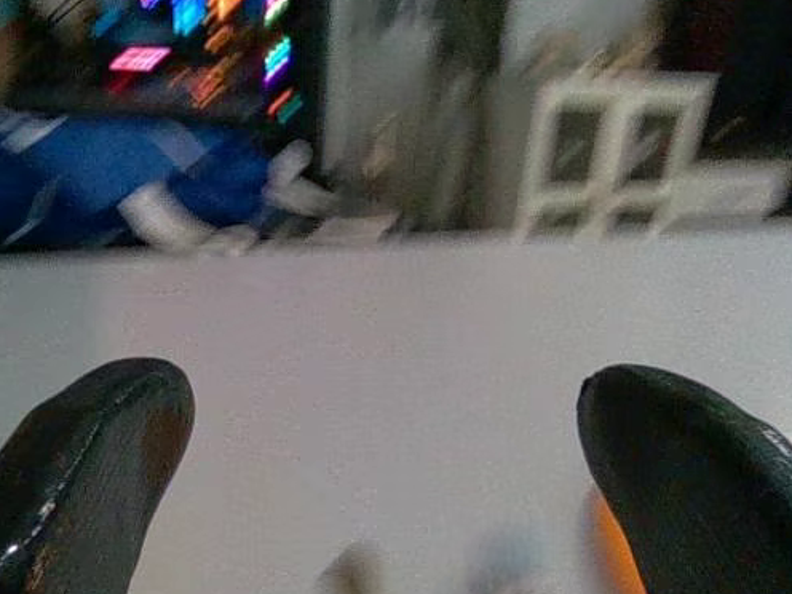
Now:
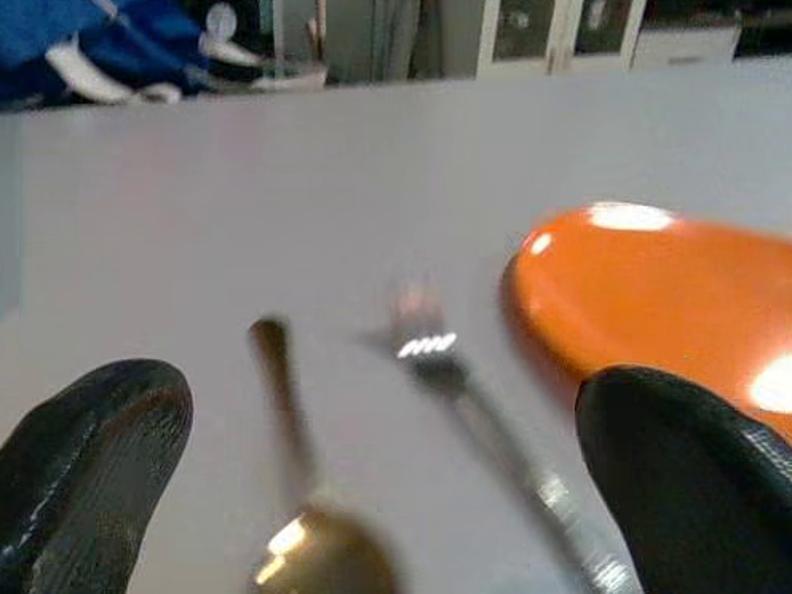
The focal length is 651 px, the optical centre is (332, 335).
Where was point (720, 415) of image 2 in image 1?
on the gripper
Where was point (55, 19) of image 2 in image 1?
[131, 174]
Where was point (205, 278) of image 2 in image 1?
[274, 495]
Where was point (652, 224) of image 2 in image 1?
hidden
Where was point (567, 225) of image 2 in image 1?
hidden
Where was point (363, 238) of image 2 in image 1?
[434, 448]
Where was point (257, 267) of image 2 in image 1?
[328, 483]
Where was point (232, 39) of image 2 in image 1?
[293, 183]
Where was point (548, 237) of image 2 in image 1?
hidden
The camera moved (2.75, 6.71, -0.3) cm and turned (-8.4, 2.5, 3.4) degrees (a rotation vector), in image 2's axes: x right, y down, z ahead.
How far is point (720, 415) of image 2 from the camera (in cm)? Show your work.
Same point in image 1: it moves with the camera, so can't triangulate
Depth by eye: about 7.8 cm
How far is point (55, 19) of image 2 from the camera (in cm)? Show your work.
Same point in image 1: (131, 174)
Lens distortion: small
Corrected for the turn = (131, 174) rotated by (8.4, -2.5, -3.4) degrees = (76, 79)
Disparity in y = 79 - 19 = 60 px
Pixels from centre = 79 - 335 = -256 px
Depth = (focal length * move down - pixels from centre * move ahead) / disparity = (651 * 6.71 - (-256) * (-0.3)) / 60 = (4368.21 - 76.8) / 60 = 4291.41 / 60 = 71.5 cm
